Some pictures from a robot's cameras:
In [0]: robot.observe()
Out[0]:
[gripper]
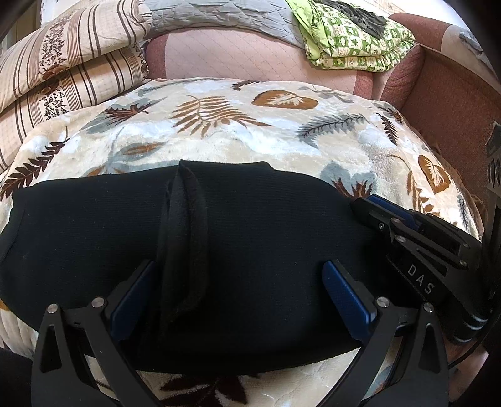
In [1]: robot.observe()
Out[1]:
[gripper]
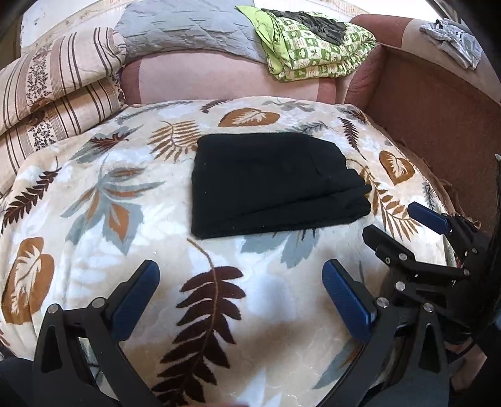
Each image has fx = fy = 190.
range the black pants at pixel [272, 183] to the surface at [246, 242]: 6.7 cm
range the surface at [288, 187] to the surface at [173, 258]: 13.8 cm
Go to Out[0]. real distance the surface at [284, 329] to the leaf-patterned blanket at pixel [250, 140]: 20.0 cm
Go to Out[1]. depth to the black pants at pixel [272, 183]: 20.4 cm
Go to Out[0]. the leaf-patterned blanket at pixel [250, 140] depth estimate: 22.4 cm
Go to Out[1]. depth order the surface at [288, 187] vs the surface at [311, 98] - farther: the surface at [311, 98]
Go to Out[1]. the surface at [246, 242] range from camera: 19.0 cm
